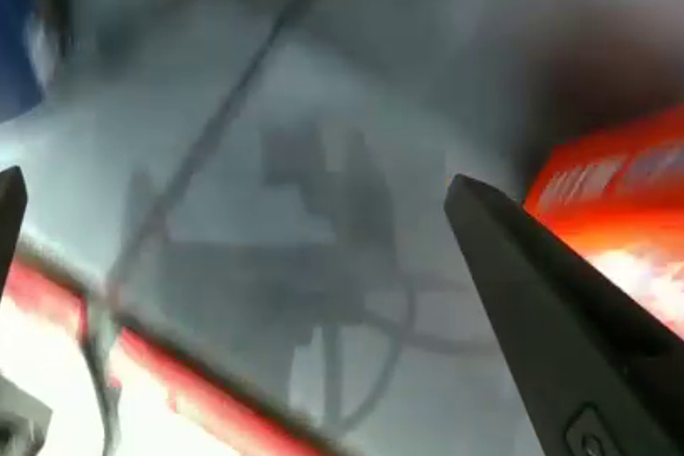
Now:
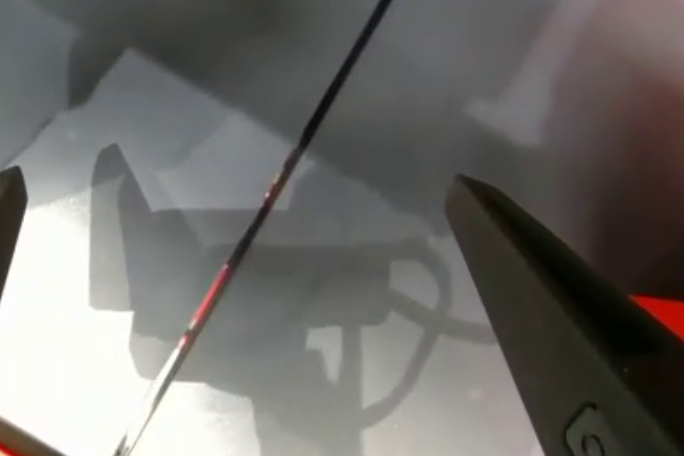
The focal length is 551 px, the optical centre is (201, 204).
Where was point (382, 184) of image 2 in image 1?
[346, 73]
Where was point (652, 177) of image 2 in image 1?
[571, 79]
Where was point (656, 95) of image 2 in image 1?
[573, 14]
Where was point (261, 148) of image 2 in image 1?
[246, 41]
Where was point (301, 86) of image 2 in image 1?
out of view
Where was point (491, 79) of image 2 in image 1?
out of view
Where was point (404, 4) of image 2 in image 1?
out of view
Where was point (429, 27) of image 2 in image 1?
out of view
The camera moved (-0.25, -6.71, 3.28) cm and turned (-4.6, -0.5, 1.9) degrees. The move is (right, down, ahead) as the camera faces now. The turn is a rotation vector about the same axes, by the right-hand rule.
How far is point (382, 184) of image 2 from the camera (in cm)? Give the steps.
In image 1: (346, 73)
Lens distortion: small
Without the rotation = (346, 73) rotated by (4.6, 0.5, -1.9) degrees = (349, 20)
Parallax in y = 20 − 184 = -164 px
Pixels from centre = 20 − 204 = -184 px
Depth = (focal length × move down − pixels from centre × move ahead) / parallax = (551 × (-6.71) − (-184) × 3.28) / (-164) = (-3697.21 − (-603.52)) / (-164) = -3093.69 / (-164) = 18.9 cm
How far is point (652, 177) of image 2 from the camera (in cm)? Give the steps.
In image 1: (571, 79)
Lens distortion: small
Without the rotation = (571, 79) rotated by (4.6, 0.5, -1.9) degrees = (581, 18)
Parallax in y = 18 − 177 = -159 px
Pixels from centre = 18 − 204 = -186 px
Depth = (focal length × move down − pixels from centre × move ahead) / parallax = (551 × (-6.71) − (-186) × 3.28) / (-159) = (-3697.21 − (-610.08)) / (-159) = -3087.13 / (-159) = 19.4 cm
